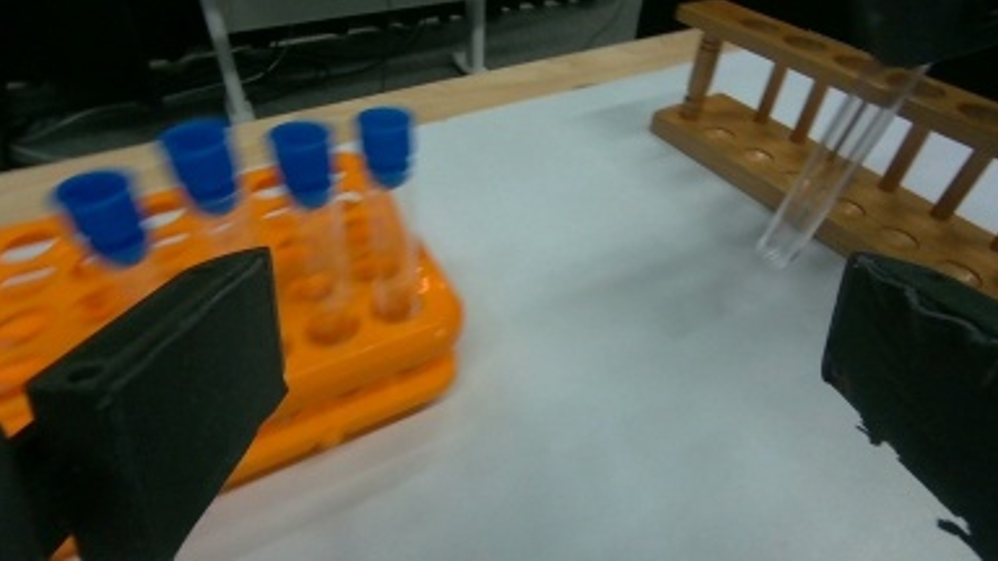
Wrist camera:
Judging by the image, how wide do you think the blue screw cap seen at [193, 141] is?
=> 1.2 cm
